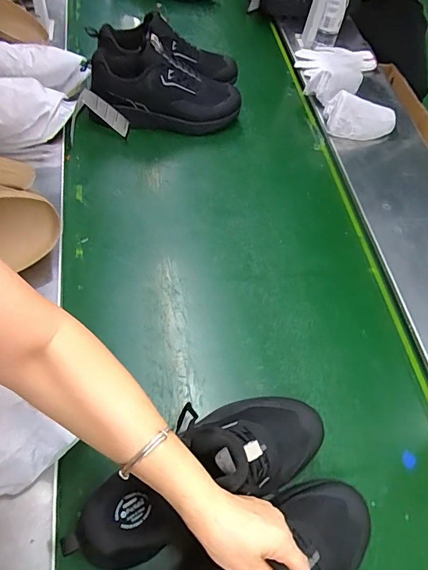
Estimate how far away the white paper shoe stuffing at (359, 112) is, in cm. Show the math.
Edges: (324, 107), (390, 133)
Actual span across the view ≈ 16.2 cm
Span in pixels = √((390 − 324)² + (133 − 107)²) = 71 px
Focal length ≈ 400 px
Depth = focal length × actual span / span in pixels = 400 × 16.2 / 71 = 91.3 cm
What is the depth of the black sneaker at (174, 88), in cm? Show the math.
Edges: (91, 84), (240, 107)
Actual span across the view ≈ 32.2 cm
Span in pixels = √((240 − 91)² + (107 − 84)²) = 151 px
Depth = focal length × actual span / span in pixels = 400 × 32.2 / 151 = 85.3 cm
